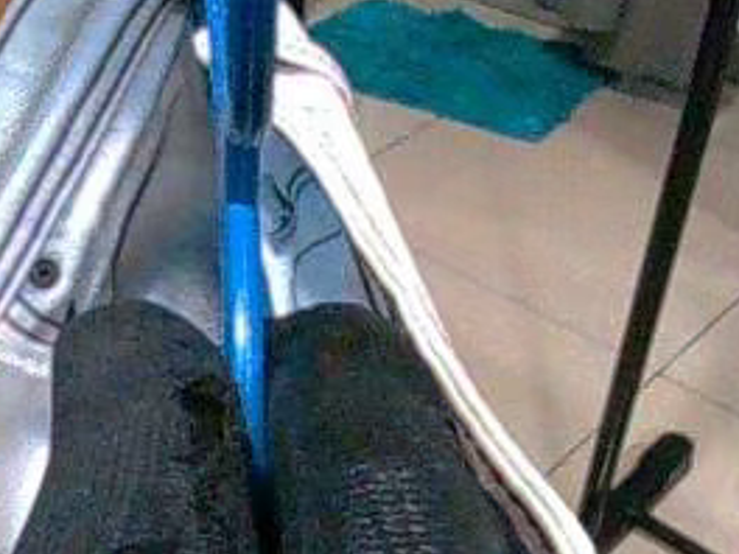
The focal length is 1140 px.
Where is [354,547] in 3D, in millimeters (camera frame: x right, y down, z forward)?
(-1, 15, 66)

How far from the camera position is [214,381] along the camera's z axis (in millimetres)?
80

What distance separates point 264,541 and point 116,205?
10.4 centimetres

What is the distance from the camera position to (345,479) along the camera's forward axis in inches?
2.72

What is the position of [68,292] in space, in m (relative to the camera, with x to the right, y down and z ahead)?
(-0.045, 0.002, 0.165)

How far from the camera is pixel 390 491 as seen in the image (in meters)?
0.068

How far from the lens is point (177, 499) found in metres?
0.066

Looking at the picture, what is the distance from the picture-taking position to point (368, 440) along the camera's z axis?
0.233 feet

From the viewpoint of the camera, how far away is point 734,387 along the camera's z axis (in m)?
1.358

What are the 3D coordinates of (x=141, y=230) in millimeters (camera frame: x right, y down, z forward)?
(-34, -7, 165)

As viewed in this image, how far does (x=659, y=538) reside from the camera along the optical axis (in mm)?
1157

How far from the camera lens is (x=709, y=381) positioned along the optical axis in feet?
4.468

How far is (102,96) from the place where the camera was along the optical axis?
0.160 m
